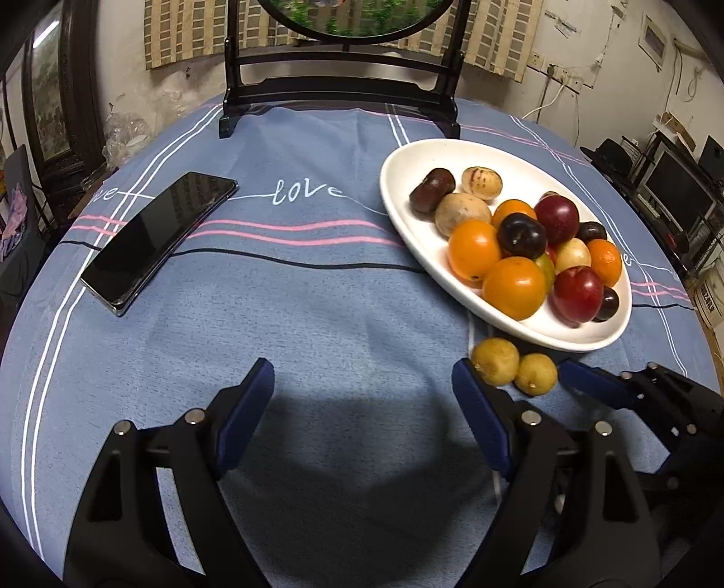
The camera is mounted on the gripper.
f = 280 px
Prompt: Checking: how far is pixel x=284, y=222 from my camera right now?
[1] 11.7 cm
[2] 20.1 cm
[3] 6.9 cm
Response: 2

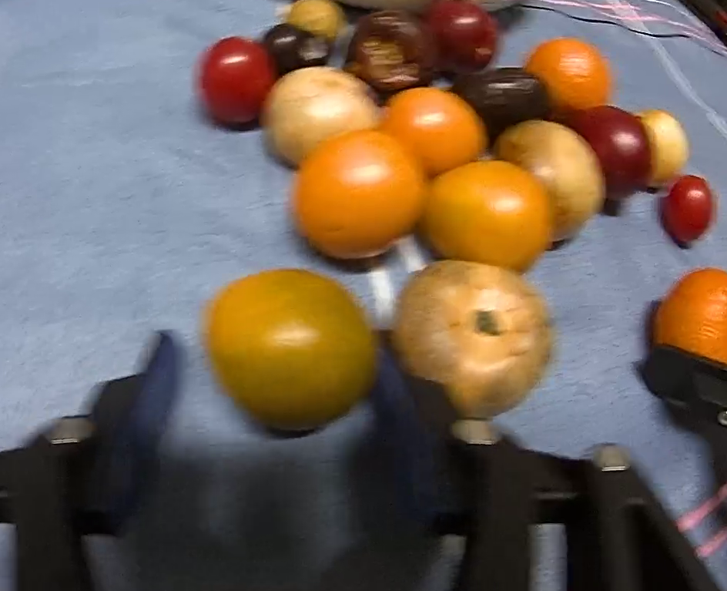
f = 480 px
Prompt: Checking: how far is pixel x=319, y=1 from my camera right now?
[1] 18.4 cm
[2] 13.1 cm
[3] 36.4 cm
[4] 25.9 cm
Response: 1

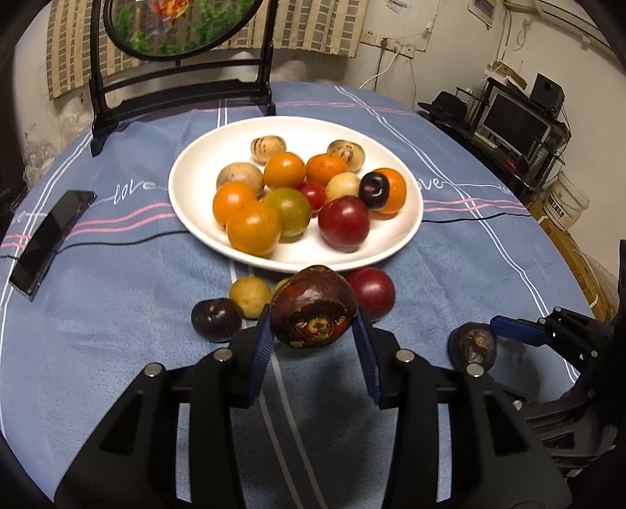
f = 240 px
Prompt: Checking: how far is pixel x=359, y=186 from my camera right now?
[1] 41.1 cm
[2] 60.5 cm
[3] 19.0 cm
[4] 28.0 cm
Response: 3

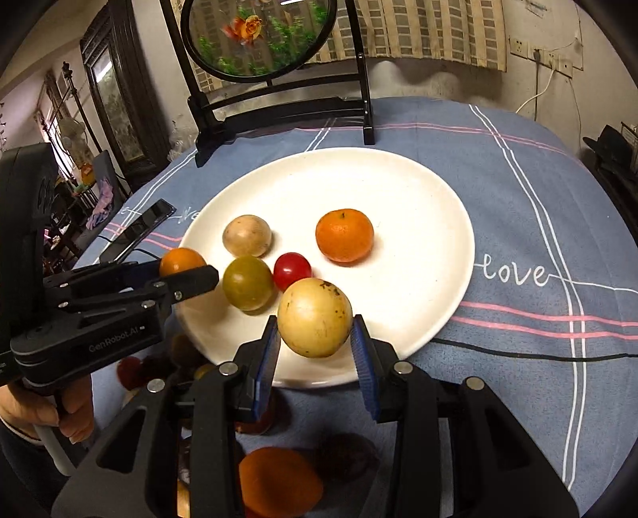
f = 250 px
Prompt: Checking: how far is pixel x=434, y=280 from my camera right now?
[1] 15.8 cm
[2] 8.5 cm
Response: 1

